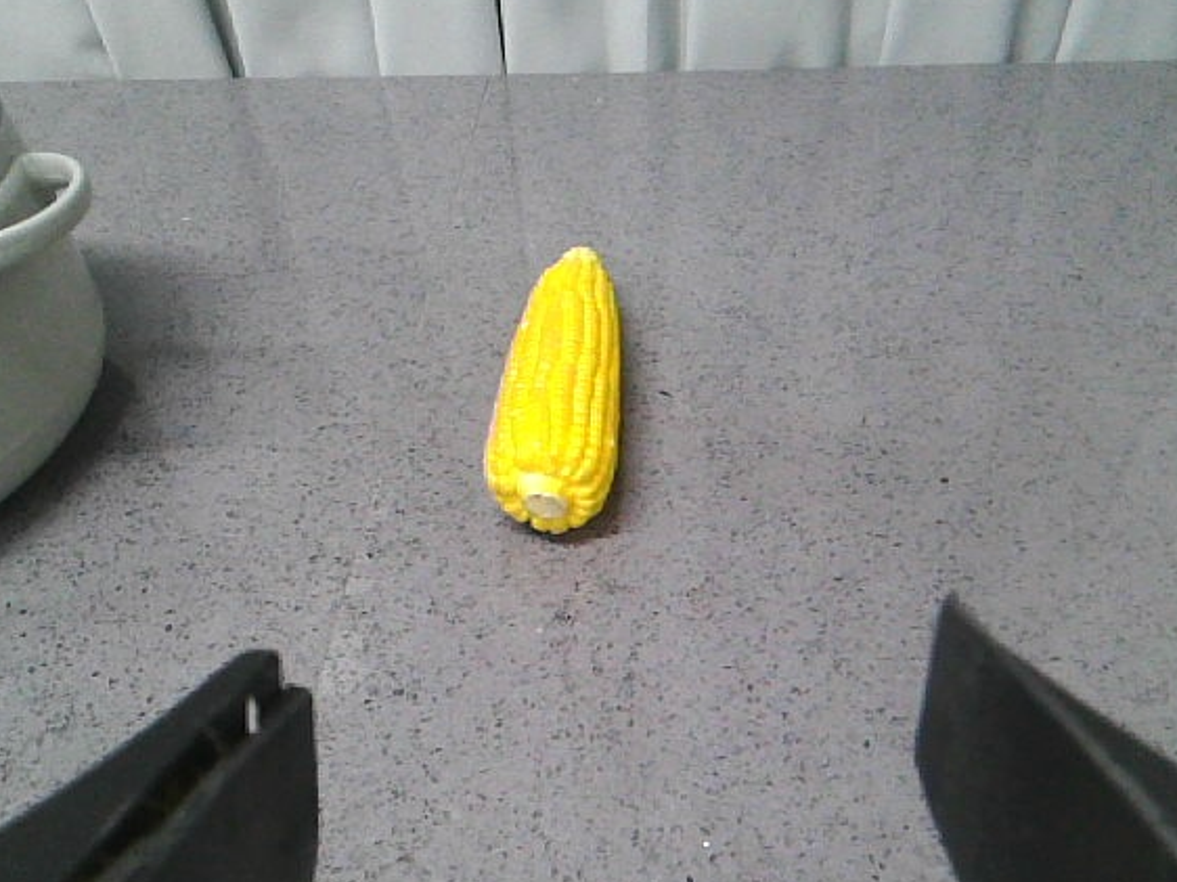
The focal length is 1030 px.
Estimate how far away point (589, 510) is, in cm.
39.6
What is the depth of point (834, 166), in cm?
63.0
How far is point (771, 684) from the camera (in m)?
0.358
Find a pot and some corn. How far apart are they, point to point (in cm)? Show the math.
Pot: at (13, 300), depth ≈ 39.3 cm
Corn: at (551, 443), depth ≈ 38.8 cm
Difference across the image ≈ 21.0 cm
Depth difference = 39.3 - 38.8 = 0.5 cm
Straight-line distance = sqrt(difference across the image^2 + depth difference^2) = sqrt(21.0^2 + 0.5^2) = 21.0 cm
